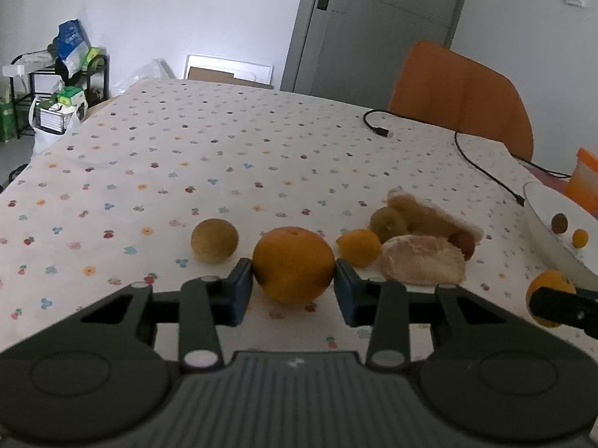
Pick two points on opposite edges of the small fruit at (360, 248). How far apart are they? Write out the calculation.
True size ≈ 2.5 cm
Opposite edges: (354, 230), (366, 266)
Size in the image = √((366 − 354)² + (266 − 230)²) = 38 px
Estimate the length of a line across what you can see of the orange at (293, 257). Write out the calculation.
True size ≈ 3.7 cm
Opposite edges: (293, 227), (293, 304)
Size in the image = 304 − 227 = 77 px
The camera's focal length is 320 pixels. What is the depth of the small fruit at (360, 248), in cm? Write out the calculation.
Distance from the camera = focal length × true size ÷ size in the image = 320 × 2.5 ÷ 38 = 21.1 cm
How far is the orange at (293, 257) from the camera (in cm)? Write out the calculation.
Distance from the camera = focal length × true size ÷ size in the image = 320 × 3.7 ÷ 77 = 15.4 cm
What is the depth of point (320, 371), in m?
0.055
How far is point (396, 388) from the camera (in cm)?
4.9
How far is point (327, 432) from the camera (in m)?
0.040
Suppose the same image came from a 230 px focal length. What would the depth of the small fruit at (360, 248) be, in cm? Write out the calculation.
Distance from the camera = focal length × true size ÷ size in the image = 230 × 2.5 ÷ 38 = 15.1 cm
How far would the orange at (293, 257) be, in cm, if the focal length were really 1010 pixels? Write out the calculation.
Distance from the camera = focal length × true size ÷ size in the image = 1010 × 3.7 ÷ 77 = 48.5 cm
